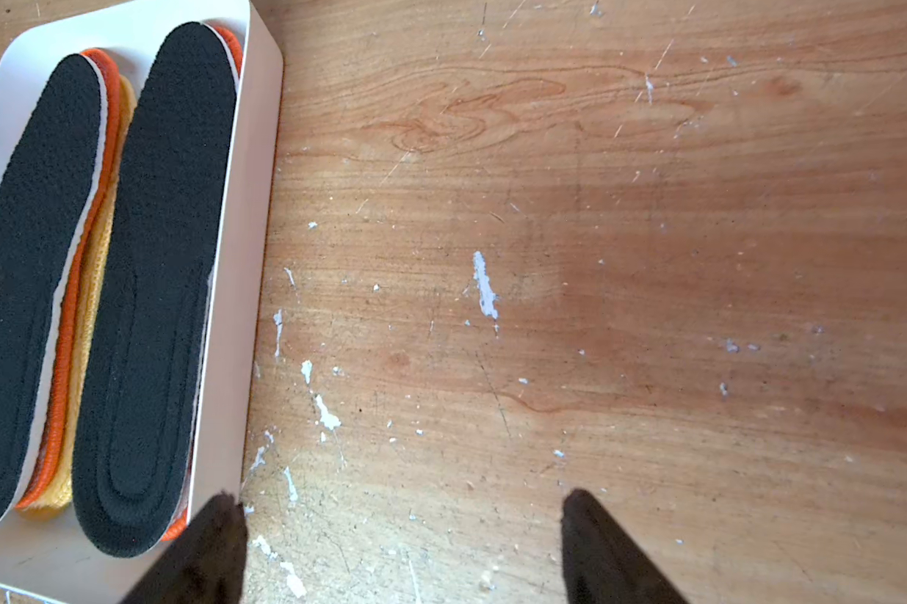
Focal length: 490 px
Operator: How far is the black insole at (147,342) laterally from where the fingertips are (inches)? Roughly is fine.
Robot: Left: 5 in
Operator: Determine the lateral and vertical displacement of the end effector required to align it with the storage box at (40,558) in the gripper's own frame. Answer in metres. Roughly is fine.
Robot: Left: 0.17 m / down: 0.14 m
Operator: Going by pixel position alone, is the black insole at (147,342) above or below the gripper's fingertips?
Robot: Above
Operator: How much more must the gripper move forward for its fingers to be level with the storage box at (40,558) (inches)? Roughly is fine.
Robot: 3 in
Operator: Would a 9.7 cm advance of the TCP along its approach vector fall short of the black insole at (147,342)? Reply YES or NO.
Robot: YES
